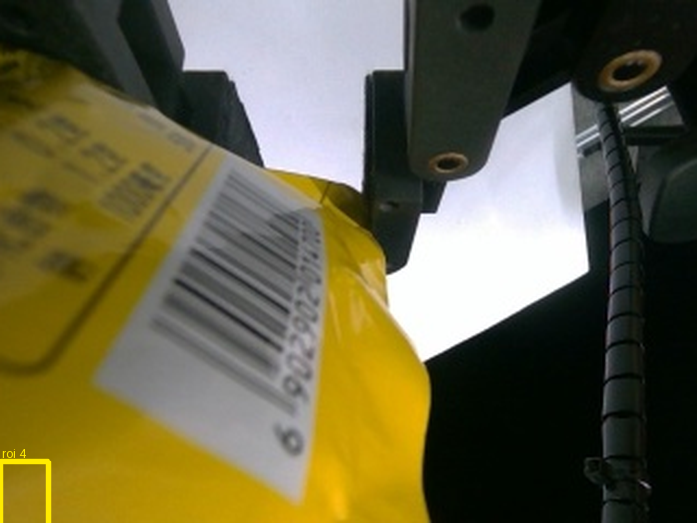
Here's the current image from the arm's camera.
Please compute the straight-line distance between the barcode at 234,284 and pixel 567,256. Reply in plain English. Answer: Just about 15.2 inches.
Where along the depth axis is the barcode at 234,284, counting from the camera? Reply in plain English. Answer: Somewhere near 2.0 inches.
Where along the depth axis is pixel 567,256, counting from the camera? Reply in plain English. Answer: Estimated at 15.2 inches.
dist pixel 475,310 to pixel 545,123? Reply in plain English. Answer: The distance is about 6.7 inches.
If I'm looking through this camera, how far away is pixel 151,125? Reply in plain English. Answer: That's 2.3 inches.
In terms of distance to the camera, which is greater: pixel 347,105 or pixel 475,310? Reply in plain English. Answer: Pixel 475,310.
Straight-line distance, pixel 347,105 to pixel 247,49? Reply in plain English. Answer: I get 2.2 inches.
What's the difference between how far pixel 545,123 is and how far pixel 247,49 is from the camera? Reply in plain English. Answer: I'd say 3.2 inches.
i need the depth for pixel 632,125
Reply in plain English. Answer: Pixel 632,125 sits about 48.0 inches away.
